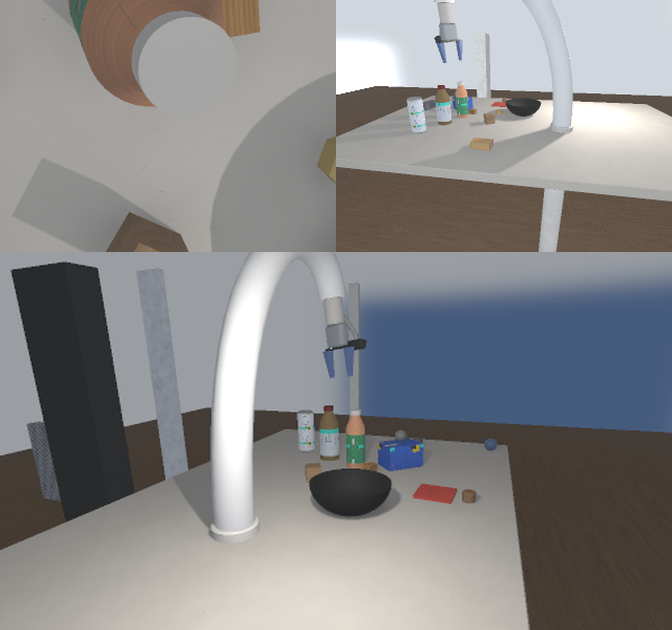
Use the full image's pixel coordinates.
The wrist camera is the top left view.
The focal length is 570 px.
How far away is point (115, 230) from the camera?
37.2 centimetres

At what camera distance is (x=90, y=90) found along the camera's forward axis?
13.31 inches

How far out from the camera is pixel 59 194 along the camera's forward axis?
356 mm

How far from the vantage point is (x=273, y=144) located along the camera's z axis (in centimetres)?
37.5

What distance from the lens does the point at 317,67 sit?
1.196ft

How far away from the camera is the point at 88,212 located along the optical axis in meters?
0.364

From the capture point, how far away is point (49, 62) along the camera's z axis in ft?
1.075

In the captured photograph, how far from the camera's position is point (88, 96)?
33.9 cm

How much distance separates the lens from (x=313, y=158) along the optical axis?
385 mm
